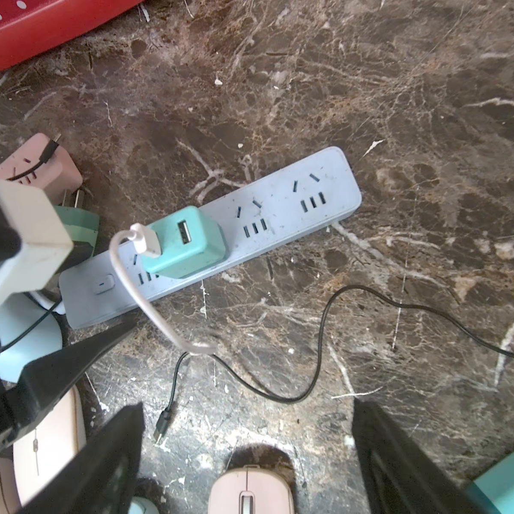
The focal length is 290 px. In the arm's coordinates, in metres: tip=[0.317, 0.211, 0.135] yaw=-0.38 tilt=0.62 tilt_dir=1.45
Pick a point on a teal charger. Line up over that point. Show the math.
Teal charger: at (191, 240)
Going straight down, the gripper lands at: (280, 350)
Offset right in the picture ≈ -0.041 m
Offset up in the picture ≈ 0.065 m
Picture right, in the arm's axes = (cos(yaw), sin(yaw)) = (cos(-0.38), sin(-0.38)) = (0.929, -0.371)
Picture up, in the arm's axes = (-sin(yaw), cos(yaw)) = (0.371, 0.929)
Move = offset right · picture right + offset up · picture up = -0.041 · (0.929, -0.371) + 0.065 · (0.371, 0.929) = (-0.014, 0.076) m
Goal = tip + move = (0.317, 0.211) + (-0.014, 0.076) = (0.303, 0.287) m
Length of the move = √((-0.014)² + 0.076²) = 0.077 m
Lined up before the move (within 0.02 m)? 0.077 ≥ 0.02, so no
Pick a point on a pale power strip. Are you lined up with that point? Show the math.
Pale power strip: at (306, 197)
Going straight down, the gripper lands at: (280, 350)
Offset right in the picture ≈ 0.020 m
Offset up in the picture ≈ 0.100 m
Picture right, in the arm's axes = (cos(yaw), sin(yaw)) = (cos(-0.38), sin(-0.38)) = (0.929, -0.371)
Picture up, in the arm's axes = (-sin(yaw), cos(yaw)) = (0.371, 0.929)
Move = offset right · picture right + offset up · picture up = 0.020 · (0.929, -0.371) + 0.100 · (0.371, 0.929) = (0.056, 0.085) m
Goal = tip + move = (0.317, 0.211) + (0.056, 0.085) = (0.373, 0.296) m
Length of the move = √(0.056² + 0.085²) = 0.102 m
Lined up (within 0.02 m)? 0.102 ≥ 0.02, so no
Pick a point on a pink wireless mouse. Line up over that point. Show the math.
Pink wireless mouse: at (248, 491)
Going straight down, the gripper lands at: (280, 350)
Offset right in the picture ≈ -0.020 m
Offset up in the picture ≈ -0.082 m
Picture right, in the arm's axes = (cos(yaw), sin(yaw)) = (cos(-0.38), sin(-0.38)) = (0.929, -0.371)
Picture up, in the arm's axes = (-sin(yaw), cos(yaw)) = (0.371, 0.929)
Move = offset right · picture right + offset up · picture up = -0.020 · (0.929, -0.371) + (-0.082) · (0.371, 0.929) = (-0.049, -0.069) m
Goal = tip + move = (0.317, 0.211) + (-0.049, -0.069) = (0.268, 0.142) m
Length of the move = √((-0.049)² + (-0.069)²) = 0.085 m
Lined up before the move (within 0.02 m)? 0.085 ≥ 0.02, so no
